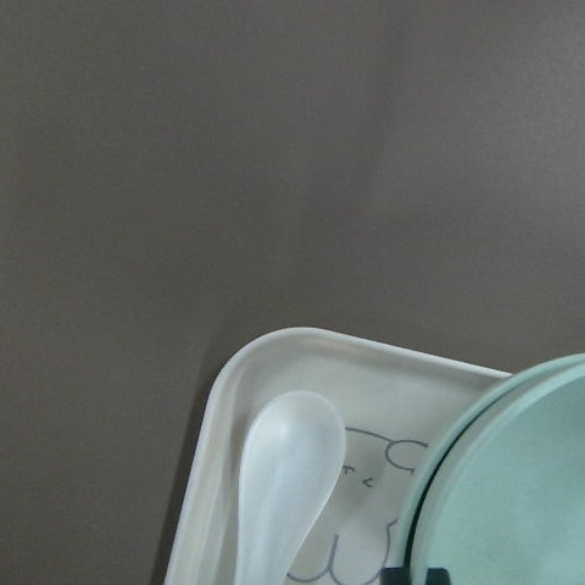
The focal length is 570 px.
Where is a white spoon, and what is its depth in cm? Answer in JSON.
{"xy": [294, 444], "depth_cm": 20.4}
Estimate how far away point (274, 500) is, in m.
0.21
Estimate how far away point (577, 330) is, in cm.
23.3
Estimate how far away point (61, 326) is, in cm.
20.9
